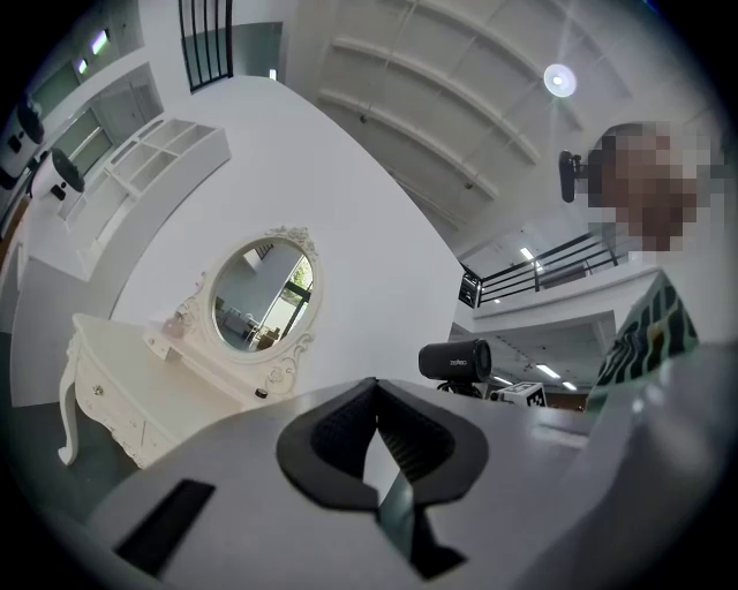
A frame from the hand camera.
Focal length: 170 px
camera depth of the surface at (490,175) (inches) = 138.8
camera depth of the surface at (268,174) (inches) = 34.6
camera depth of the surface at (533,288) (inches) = 89.1
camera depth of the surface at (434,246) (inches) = 46.1
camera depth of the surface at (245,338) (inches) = 26.9
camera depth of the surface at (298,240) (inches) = 32.4
